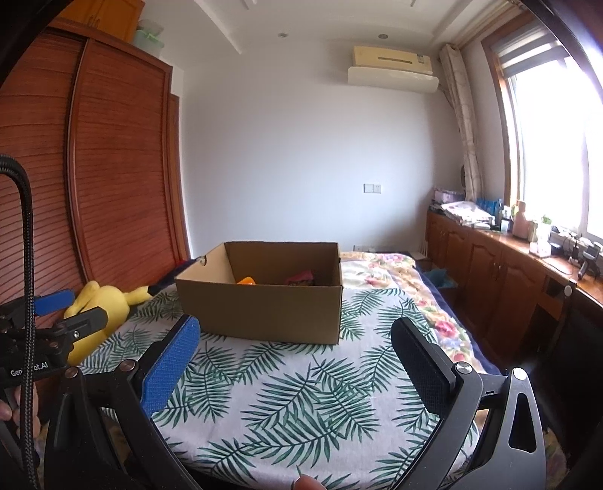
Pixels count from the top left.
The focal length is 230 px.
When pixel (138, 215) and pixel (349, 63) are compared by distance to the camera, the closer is pixel (138, 215).
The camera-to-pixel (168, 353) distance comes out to 0.08 meters.
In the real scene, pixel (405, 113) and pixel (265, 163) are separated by 1.47 meters, point to point.
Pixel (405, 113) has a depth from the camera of 1.76 meters.
